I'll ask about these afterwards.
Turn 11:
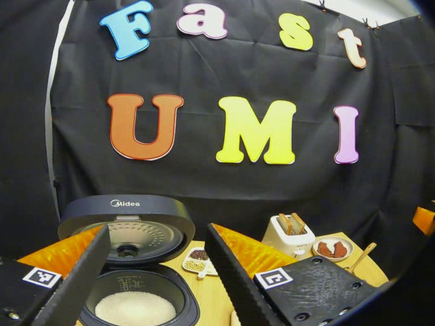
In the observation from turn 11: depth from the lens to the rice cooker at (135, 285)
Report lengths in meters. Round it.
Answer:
0.36
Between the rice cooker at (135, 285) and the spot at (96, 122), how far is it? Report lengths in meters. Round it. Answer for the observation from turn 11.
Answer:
0.71
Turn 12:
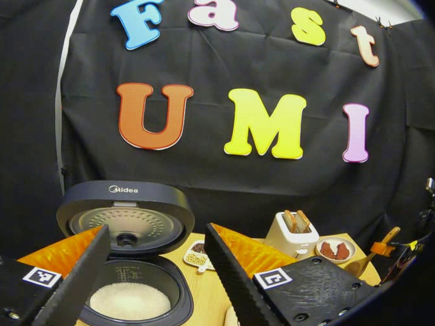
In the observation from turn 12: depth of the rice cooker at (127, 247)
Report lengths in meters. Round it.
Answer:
0.35
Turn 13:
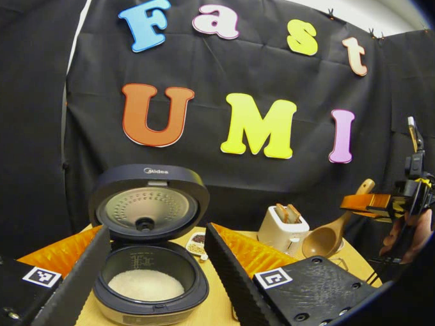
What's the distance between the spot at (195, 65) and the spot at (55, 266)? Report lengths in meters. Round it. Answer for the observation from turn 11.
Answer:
0.86
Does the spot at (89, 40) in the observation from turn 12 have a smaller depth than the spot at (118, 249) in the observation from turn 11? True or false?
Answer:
false
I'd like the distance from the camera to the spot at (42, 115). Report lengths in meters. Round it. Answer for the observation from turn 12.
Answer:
0.58
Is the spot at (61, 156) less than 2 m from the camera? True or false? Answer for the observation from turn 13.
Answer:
true
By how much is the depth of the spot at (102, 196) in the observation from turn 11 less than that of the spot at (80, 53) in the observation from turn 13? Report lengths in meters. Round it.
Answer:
0.42
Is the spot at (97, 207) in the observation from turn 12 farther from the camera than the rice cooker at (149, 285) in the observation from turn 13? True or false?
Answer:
false
